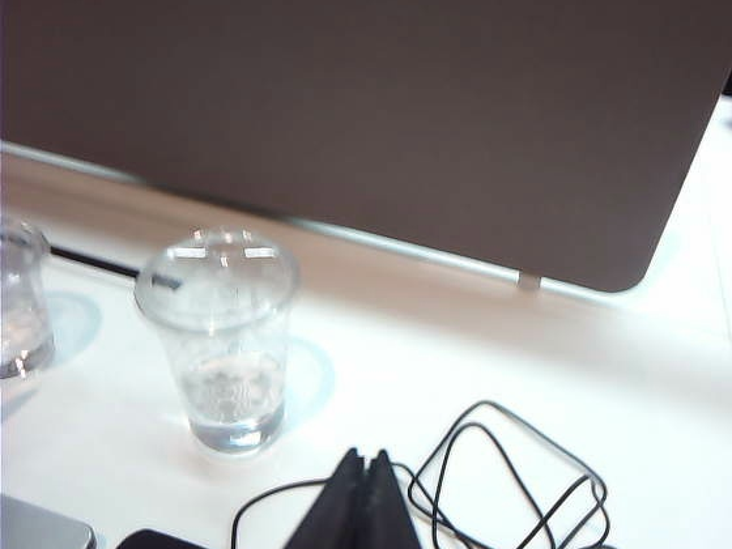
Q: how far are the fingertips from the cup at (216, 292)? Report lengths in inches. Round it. 11 in
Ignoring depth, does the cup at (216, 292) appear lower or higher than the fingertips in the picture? higher
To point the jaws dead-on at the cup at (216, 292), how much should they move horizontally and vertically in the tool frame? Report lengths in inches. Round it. 5 in left, 5 in down
